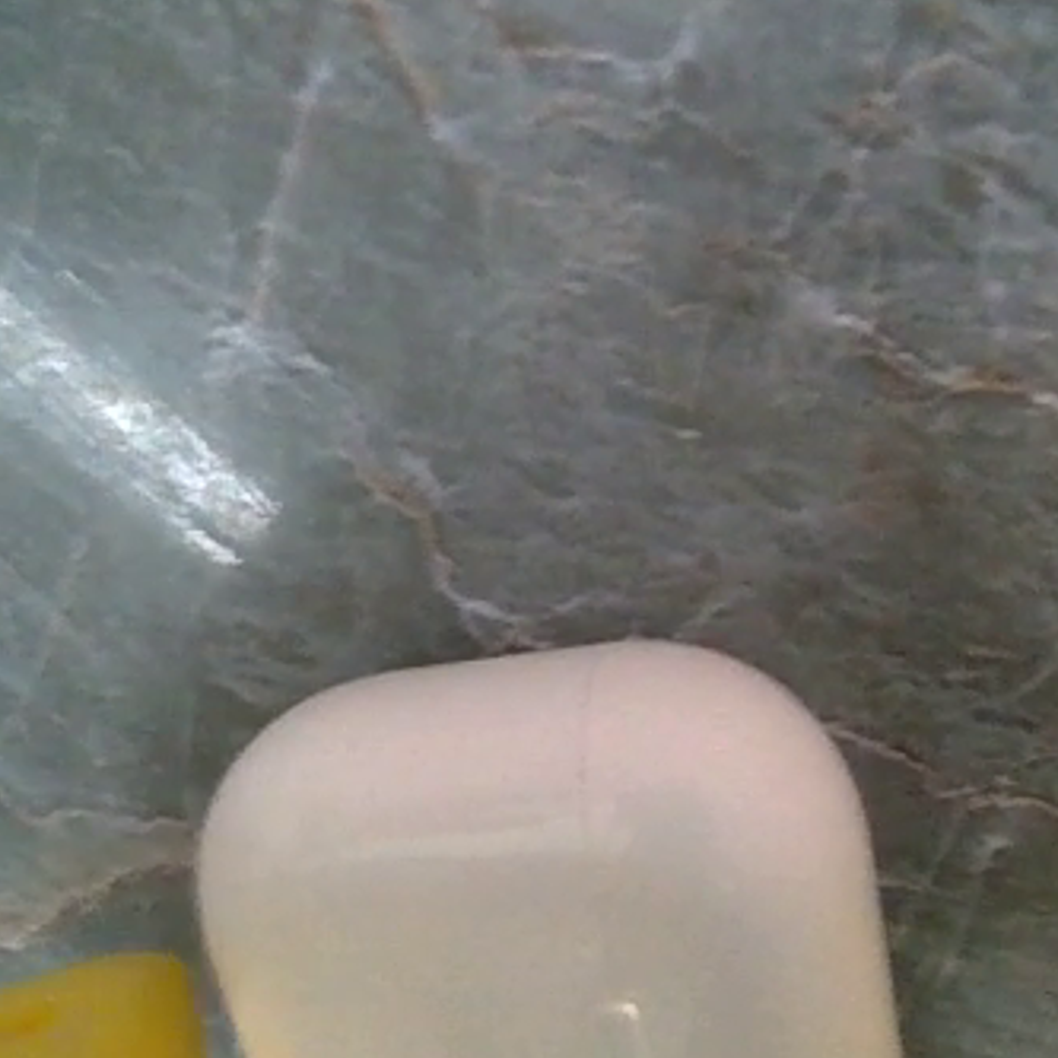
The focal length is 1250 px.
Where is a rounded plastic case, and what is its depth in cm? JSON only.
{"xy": [541, 907], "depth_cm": 7.3}
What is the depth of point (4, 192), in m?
0.083
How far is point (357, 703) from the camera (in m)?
0.081
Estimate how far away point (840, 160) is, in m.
0.076
